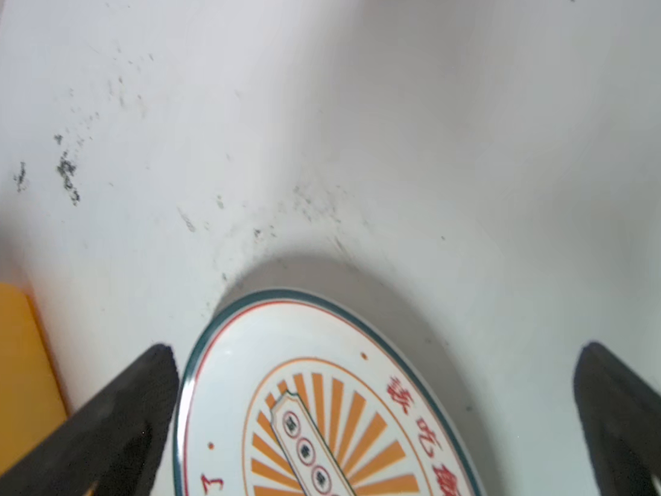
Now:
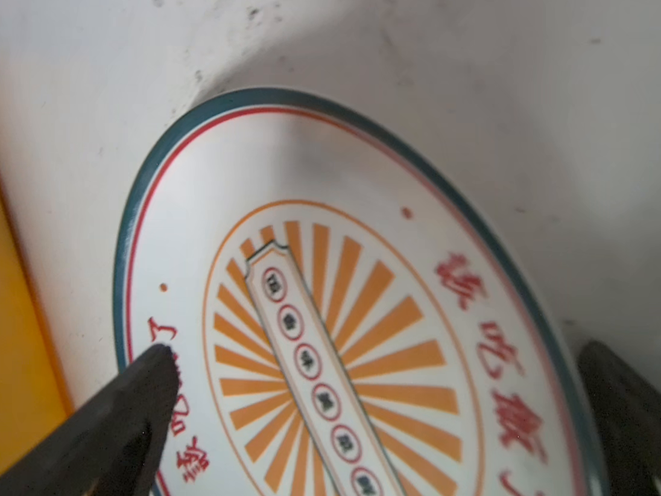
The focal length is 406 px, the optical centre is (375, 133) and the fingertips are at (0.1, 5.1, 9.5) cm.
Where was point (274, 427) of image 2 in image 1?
out of view
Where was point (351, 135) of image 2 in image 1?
[325, 313]
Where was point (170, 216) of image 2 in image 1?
[213, 387]
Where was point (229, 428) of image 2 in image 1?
out of view
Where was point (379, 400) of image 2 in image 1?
out of view
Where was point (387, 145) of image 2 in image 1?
[346, 318]
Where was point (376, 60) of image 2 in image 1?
[334, 257]
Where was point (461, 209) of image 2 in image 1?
[390, 353]
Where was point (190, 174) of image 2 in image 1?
[226, 352]
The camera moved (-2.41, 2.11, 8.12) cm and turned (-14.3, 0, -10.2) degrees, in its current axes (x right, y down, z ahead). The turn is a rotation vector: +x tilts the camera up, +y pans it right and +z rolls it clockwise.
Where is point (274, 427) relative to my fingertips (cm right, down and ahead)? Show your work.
Match in image 1: out of view, so can't triangulate
Estimated depth: about 14.1 cm
Right of the camera: about -3.5 cm
Down from the camera: about 9.5 cm
From the fingertips = (right, down, depth) - fingertips = (-3.5, 9.5, 14.1) - (0.1, 5.1, 9.5) = (-3.6, 4.4, 4.6) cm
Is that point where the fingertips would close? no
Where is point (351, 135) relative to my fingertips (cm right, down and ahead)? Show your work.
Match in image 1: (325, 313)
Lens distortion: small, but non-square pixels can throw off triangulation
Estimated depth: about 10.7 cm
Right of the camera = (x - centre x) * depth / focal length = (351 - 375) * 10.7 / 406 = -0.6 cm
Down from the camera = (y - centre y) * depth / focal length = (135 - 133) * 10.7 / 406 = 0.1 cm
From the fingertips = (right, down, depth) - fingertips = (-0.6, 0.1, 10.7) - (0.1, 5.1, 9.5) = (-0.7, -5.0, 1.2) cm
Is that point where the fingertips would close? no
